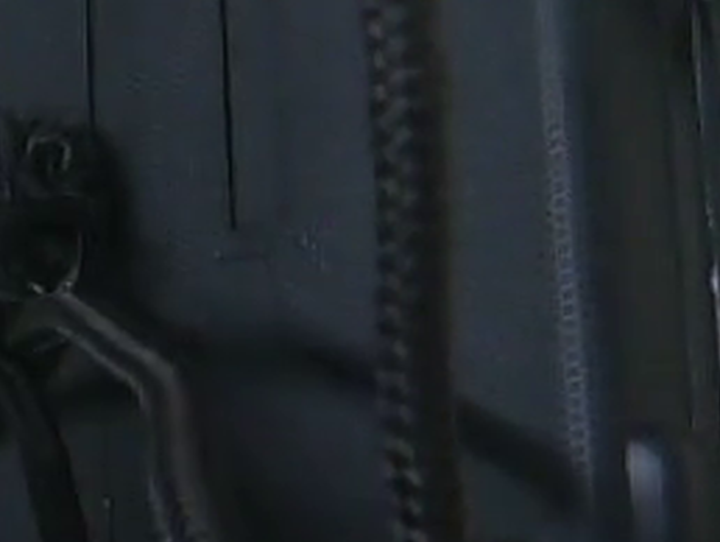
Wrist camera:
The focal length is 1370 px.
- Straight-line distance, the spot at (62, 76) to the lid at (143, 48)?
a. 2.3 centimetres b. 4.5 centimetres
- a
- How far away from the viewer does the lid at (143, 48) sit?
a. 11.0 centimetres b. 24.1 centimetres
- b
- Need depth of the spot at (500, 325) from the camera.
a. 6.1 centimetres b. 33.4 centimetres c. 10.8 centimetres d. 19.0 centimetres
- d
- How far is the spot at (252, 473) located from the spot at (500, 325)?
a. 8.1 centimetres b. 5.0 centimetres c. 3.0 centimetres
- b
- hey which is further back, the spot at (252, 473) or the spot at (62, 76)
a. the spot at (252, 473) b. the spot at (62, 76)
- b
